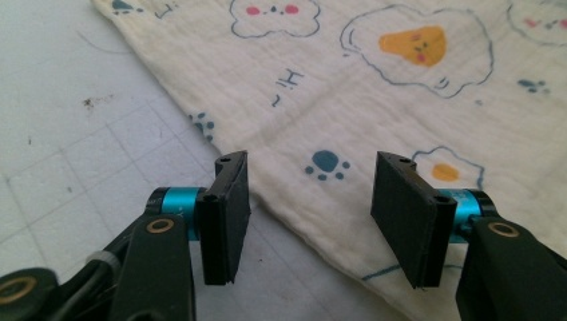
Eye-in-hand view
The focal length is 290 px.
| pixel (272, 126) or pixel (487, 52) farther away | pixel (487, 52) |
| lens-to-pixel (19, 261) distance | 3.8 inches |
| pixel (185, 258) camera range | 2.2 inches |
